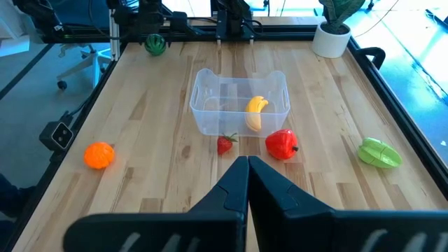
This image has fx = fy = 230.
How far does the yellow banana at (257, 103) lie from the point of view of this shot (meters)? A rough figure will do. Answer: Roughly 0.50 meters
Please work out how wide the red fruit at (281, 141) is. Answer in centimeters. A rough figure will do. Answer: Roughly 6 centimeters
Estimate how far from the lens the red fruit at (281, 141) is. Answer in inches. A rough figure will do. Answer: Roughly 17 inches
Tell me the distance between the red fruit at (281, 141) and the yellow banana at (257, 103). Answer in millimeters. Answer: Roughly 104 millimeters
